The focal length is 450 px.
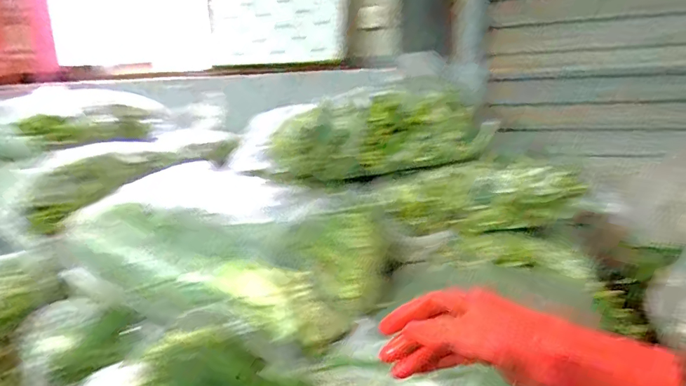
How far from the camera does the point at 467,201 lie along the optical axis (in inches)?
43.86

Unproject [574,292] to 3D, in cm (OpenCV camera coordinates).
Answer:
(50.3, 21.6, 97.2)

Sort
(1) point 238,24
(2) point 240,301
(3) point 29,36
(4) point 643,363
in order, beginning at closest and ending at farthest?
(4) point 643,363
(2) point 240,301
(1) point 238,24
(3) point 29,36

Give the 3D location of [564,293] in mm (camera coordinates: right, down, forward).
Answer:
(485, 221, 979)

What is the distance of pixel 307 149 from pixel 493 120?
45.7 cm

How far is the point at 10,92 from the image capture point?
234.9cm

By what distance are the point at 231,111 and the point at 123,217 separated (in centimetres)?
104.7

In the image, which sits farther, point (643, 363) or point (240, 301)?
point (240, 301)

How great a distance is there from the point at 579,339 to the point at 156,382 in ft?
1.584

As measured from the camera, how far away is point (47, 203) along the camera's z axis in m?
1.077

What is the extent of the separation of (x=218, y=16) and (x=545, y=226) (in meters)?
1.653

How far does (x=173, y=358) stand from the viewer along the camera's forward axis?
0.588 m

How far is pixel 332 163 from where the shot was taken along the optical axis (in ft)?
3.738

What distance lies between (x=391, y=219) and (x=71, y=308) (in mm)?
727

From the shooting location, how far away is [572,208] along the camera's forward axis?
3.414 ft

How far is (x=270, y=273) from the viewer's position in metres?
0.756

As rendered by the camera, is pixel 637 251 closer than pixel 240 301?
No

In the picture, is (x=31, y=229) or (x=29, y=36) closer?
(x=31, y=229)

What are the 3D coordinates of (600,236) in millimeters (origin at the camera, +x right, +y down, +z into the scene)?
(595, 100, 1031)

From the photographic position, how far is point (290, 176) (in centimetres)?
119.8

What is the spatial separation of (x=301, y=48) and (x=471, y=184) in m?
0.823

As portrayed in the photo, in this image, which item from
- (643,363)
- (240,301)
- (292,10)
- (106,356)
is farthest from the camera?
(292,10)

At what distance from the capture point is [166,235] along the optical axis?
34.66 inches
